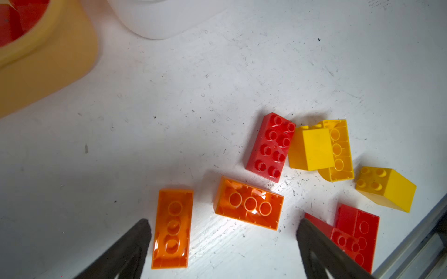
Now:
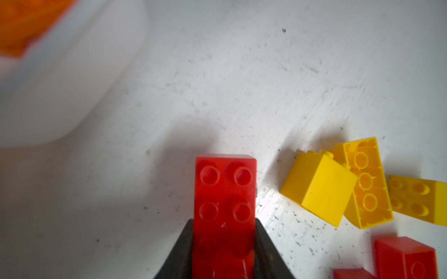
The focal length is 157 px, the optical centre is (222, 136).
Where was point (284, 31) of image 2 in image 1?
[319, 39]
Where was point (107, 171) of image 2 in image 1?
[177, 76]
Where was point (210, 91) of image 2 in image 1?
[259, 56]
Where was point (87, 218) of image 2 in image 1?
[153, 100]
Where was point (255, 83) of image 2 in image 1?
[290, 64]
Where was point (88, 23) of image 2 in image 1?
out of view
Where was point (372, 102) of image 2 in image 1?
[364, 112]
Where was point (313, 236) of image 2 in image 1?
[298, 182]
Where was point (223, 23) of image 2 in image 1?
[281, 17]
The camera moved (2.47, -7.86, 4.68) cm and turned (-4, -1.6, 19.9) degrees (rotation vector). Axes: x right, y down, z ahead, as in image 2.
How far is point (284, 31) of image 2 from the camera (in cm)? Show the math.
Same point in image 1: (319, 39)
Lens distortion: small, but non-square pixels can throw off triangulation
Depth by eye ≈ 15.2 cm
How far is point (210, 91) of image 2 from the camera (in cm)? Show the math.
Same point in image 1: (259, 56)
Lens distortion: small, but non-square pixels can throw off triangulation
Depth by eye ≈ 13.8 cm
